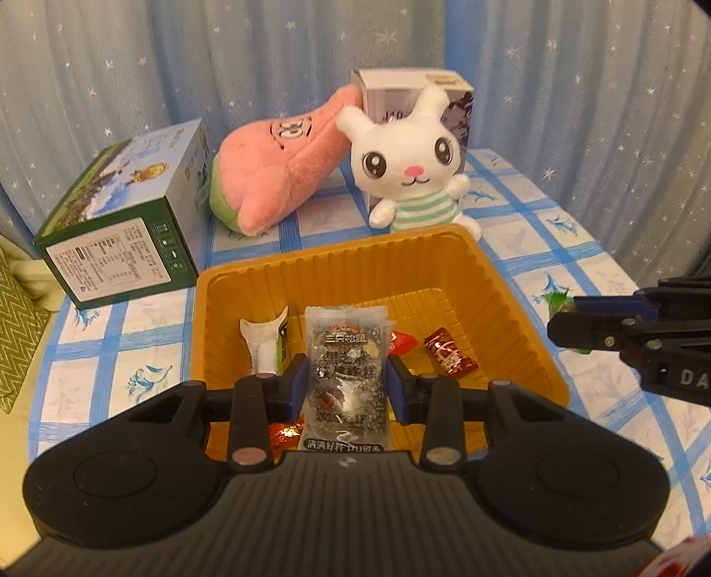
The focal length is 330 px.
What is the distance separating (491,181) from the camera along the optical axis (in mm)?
513

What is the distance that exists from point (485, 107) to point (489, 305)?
486 millimetres

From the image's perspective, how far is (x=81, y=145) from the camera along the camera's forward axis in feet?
1.850

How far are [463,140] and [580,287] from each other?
24.2cm

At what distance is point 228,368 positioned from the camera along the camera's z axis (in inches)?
10.39

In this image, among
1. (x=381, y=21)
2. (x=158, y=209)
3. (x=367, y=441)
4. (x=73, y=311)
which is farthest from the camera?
(x=381, y=21)

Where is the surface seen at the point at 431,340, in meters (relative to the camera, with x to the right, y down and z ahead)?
(0.078, 0.054, 0.294)

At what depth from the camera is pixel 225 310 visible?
29.9 cm

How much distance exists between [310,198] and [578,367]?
16.64 inches

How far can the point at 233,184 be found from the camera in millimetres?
370

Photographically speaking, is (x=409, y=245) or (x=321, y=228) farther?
(x=321, y=228)

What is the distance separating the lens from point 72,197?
0.313 m

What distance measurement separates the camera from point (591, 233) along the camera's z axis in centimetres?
74.5

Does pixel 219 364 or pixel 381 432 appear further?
pixel 219 364

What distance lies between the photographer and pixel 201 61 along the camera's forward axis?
0.482 meters

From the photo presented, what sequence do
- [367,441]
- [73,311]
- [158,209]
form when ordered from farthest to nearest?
1. [73,311]
2. [158,209]
3. [367,441]

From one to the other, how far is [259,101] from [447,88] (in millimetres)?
376

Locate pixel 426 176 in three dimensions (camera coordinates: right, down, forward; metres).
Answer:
(0.082, -0.107, 0.323)

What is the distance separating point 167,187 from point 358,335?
0.267 meters

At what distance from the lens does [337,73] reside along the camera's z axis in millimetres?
504

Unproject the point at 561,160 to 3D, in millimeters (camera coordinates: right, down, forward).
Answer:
(475, -269, 589)

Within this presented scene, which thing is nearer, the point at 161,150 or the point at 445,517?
the point at 445,517

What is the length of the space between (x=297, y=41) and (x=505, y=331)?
0.582 metres
